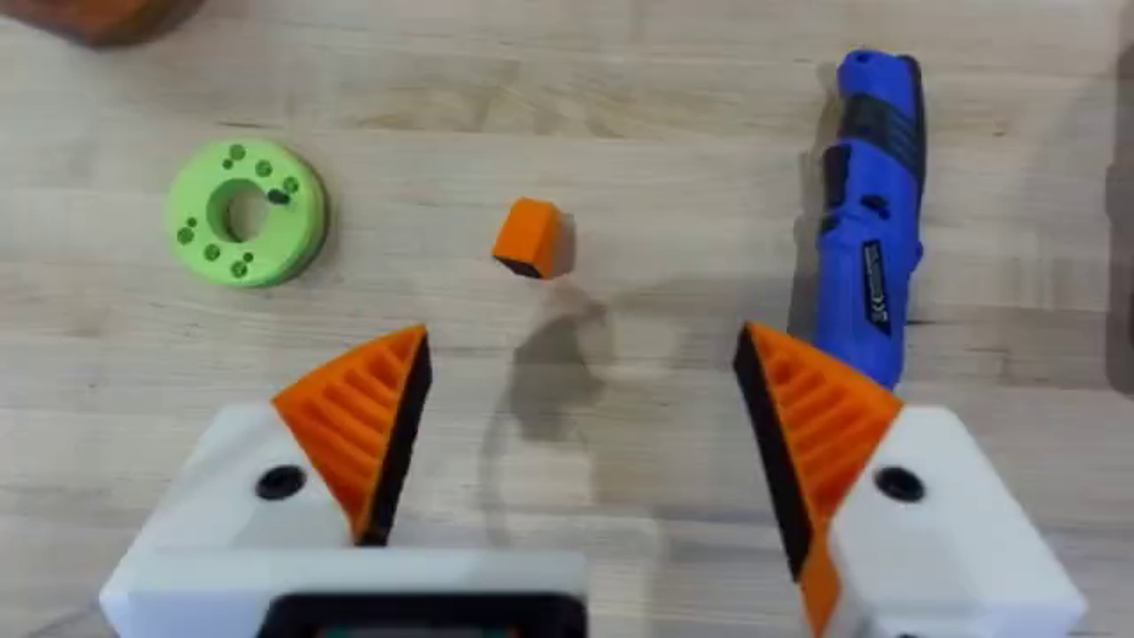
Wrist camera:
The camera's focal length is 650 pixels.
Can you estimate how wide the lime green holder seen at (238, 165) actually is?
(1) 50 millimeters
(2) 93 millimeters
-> (2) 93 millimeters
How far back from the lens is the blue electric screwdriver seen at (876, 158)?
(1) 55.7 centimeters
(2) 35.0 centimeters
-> (2) 35.0 centimeters
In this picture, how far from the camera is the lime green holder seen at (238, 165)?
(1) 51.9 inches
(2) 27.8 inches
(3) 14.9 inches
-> (3) 14.9 inches
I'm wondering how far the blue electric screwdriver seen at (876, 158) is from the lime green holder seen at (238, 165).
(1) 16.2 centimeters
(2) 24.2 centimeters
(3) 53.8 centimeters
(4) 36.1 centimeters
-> (4) 36.1 centimeters
